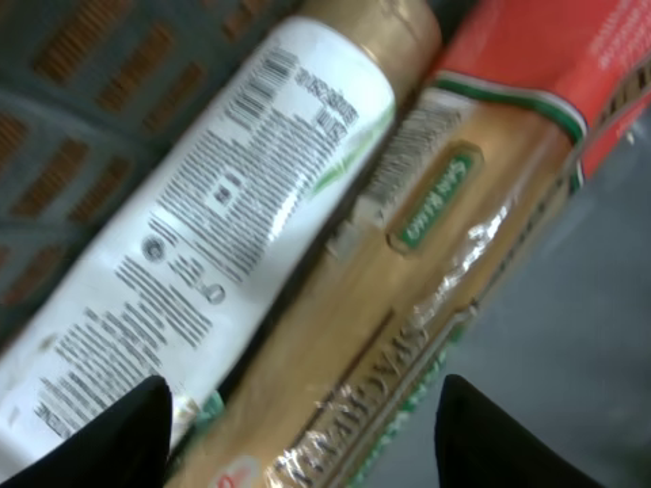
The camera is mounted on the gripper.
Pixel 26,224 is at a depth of 11.1 cm.
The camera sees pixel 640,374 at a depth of 18.5 cm.
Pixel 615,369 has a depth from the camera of 18.5 cm.
